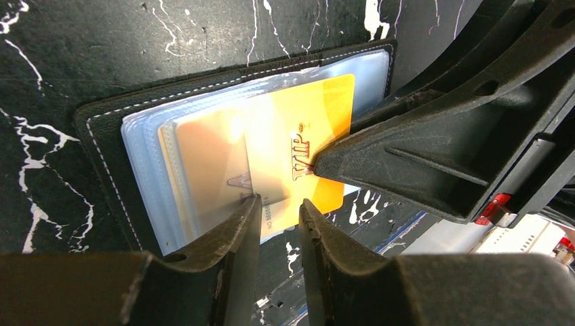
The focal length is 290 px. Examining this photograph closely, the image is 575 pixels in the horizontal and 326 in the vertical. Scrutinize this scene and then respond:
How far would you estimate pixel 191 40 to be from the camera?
0.10 meters

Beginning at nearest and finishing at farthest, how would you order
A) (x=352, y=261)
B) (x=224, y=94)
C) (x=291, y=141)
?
(x=352, y=261)
(x=224, y=94)
(x=291, y=141)

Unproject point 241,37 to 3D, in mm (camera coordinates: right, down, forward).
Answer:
(-15, -49, 111)

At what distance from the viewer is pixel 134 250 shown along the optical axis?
12.7cm

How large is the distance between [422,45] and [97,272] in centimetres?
20.7

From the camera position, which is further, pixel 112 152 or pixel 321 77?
pixel 321 77

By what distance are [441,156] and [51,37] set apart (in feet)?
0.51

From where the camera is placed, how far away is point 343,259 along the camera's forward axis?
71 millimetres

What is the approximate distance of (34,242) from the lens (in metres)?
0.10

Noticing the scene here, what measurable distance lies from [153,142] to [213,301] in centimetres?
7.0

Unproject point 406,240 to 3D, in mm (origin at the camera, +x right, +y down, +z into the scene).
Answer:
(154, 92, 362)

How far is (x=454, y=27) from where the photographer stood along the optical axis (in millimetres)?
196

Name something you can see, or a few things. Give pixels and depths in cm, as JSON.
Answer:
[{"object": "card holder", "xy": [102, 136], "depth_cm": 9.8}, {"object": "paler card", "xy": [203, 163], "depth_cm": 12.2}, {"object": "yellow-orange credit card", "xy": [305, 129], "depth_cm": 13.9}]

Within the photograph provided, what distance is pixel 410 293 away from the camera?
0.03 metres

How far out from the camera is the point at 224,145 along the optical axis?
123 mm

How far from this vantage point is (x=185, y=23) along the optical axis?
0.10m

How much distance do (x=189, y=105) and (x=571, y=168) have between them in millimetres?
163

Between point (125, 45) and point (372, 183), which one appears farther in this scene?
point (372, 183)
